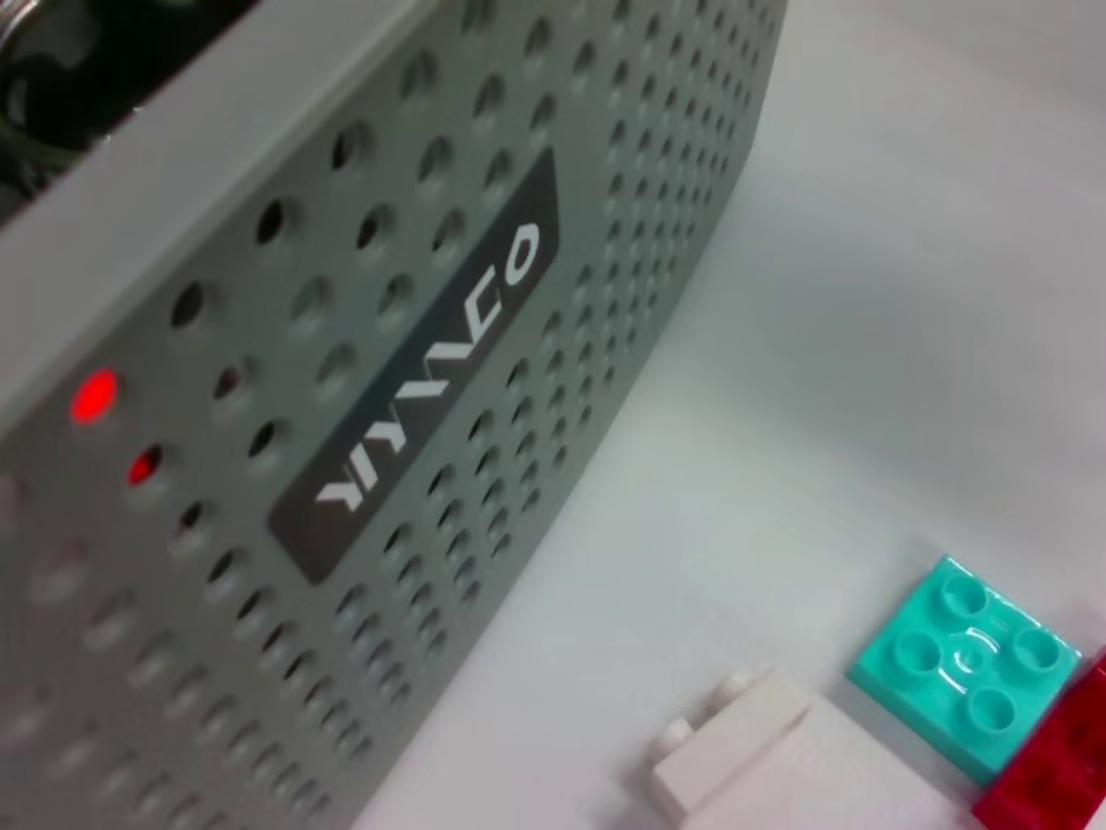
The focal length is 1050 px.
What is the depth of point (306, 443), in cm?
10.7
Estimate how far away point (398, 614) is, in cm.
15.2
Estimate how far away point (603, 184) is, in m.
0.153
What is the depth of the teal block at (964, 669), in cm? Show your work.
Physical span ≈ 3.1 cm
Opposite edges: (915, 731), (1015, 608)
Span in the image = √((1015 - 915)² + (731 - 608)²) = 159 px
Depth = focal length × physical span / span in the image = 1050 × 3.1 / 159 = 20.5 cm
